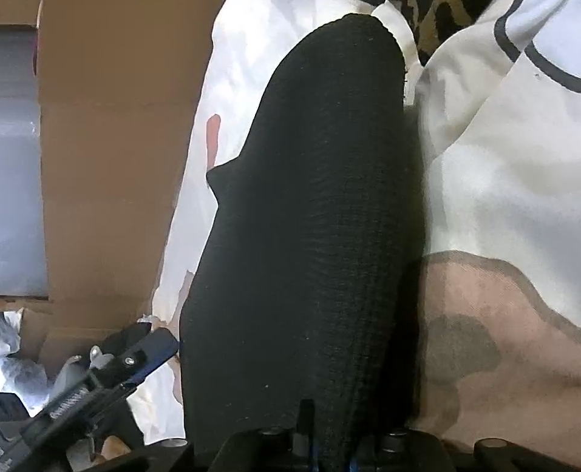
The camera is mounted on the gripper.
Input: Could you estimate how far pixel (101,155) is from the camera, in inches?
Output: 23.4 in
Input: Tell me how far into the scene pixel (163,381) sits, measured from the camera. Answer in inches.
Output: 25.2 in
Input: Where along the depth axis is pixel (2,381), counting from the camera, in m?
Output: 0.880 m
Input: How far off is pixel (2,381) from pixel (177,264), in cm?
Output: 69.3 cm
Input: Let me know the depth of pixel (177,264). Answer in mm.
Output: 577 mm
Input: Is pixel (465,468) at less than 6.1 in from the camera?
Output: yes
